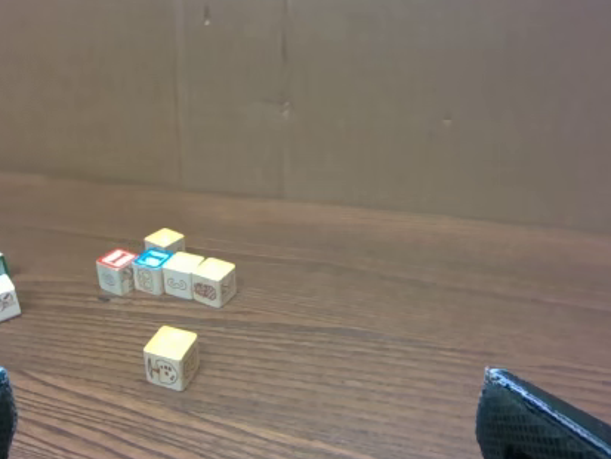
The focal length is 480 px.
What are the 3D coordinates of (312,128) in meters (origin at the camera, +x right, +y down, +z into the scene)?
(0.007, -0.126, 0.598)

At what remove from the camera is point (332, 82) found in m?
0.571

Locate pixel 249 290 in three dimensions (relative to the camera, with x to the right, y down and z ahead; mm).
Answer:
(-54, 58, 455)

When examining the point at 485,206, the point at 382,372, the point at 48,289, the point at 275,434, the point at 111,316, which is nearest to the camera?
the point at 275,434

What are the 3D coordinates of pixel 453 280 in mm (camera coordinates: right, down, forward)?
(140, 49, 486)

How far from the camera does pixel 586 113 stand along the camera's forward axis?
0.537m

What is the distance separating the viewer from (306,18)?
546mm

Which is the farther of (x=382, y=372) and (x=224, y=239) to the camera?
(x=224, y=239)

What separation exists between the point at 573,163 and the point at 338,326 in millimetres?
338

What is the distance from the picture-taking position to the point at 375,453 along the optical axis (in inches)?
12.00

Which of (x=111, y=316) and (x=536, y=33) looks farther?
(x=536, y=33)

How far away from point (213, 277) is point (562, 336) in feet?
0.954

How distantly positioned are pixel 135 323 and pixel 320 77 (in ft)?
1.153

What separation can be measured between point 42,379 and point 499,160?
0.513 meters

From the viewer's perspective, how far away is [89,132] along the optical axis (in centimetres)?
66.6

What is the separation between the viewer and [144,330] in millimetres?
392

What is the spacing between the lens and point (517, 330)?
1.387 ft

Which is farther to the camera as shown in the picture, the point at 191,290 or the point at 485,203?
the point at 485,203

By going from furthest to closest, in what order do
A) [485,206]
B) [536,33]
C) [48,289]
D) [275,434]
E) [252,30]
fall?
[485,206]
[252,30]
[536,33]
[48,289]
[275,434]

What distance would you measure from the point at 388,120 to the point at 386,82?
44 mm

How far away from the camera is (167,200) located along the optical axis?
0.634 m

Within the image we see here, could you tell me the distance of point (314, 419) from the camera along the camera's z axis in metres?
0.324

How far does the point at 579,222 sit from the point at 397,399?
367 millimetres
